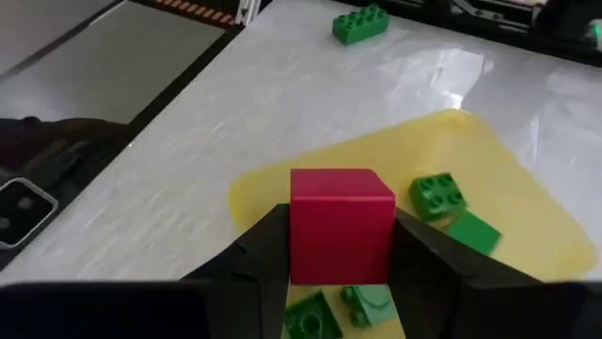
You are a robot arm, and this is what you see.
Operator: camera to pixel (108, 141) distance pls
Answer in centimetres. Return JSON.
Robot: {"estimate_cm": 29.4}
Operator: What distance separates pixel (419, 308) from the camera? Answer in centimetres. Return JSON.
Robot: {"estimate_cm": 7.4}
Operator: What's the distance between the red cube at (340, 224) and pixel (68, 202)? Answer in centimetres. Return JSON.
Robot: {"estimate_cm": 26.9}
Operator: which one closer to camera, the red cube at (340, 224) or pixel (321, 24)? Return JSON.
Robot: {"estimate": "red cube at (340, 224)"}
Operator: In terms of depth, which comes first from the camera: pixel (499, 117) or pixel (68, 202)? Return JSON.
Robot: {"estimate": "pixel (68, 202)"}
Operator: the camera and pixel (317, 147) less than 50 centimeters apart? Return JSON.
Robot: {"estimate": true}
